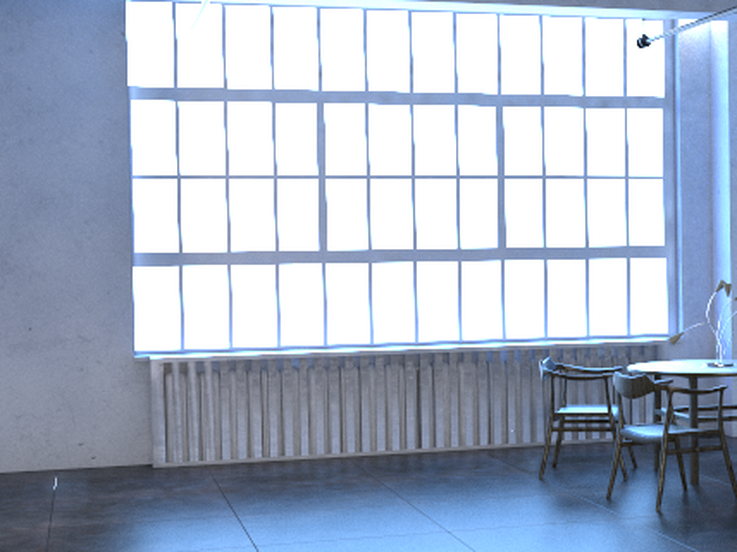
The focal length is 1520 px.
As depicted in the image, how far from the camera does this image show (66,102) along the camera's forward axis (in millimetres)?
12356

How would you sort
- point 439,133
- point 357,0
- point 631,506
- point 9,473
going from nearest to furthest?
point 631,506 → point 357,0 → point 9,473 → point 439,133

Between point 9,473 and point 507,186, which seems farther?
point 507,186

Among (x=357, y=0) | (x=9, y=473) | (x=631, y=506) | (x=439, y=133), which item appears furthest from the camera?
(x=439, y=133)

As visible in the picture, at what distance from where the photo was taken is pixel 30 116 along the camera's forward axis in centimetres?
1231

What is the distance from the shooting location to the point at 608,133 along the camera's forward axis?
13.2 meters

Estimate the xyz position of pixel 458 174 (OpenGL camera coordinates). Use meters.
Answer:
(0.77, 0.86, -13.00)

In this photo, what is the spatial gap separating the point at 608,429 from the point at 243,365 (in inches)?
124

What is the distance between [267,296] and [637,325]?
3.24 m

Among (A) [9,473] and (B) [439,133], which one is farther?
(B) [439,133]

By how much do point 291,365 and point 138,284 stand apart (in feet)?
4.48

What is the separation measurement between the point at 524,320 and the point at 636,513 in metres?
4.04

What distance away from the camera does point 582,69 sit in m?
13.2

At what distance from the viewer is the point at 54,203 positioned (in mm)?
12343

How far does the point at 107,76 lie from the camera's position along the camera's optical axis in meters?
12.4

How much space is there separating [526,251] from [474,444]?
173 cm

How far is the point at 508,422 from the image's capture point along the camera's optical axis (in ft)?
41.8

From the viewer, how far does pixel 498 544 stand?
8417mm

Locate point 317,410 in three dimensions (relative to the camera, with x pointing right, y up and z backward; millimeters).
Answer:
(-395, -1083, -12470)

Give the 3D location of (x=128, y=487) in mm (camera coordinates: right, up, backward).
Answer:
(-1682, -1511, -11212)

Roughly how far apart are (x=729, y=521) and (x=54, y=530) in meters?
4.04

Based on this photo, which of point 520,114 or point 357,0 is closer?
point 357,0

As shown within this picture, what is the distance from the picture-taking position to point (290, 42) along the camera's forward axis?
1276 cm
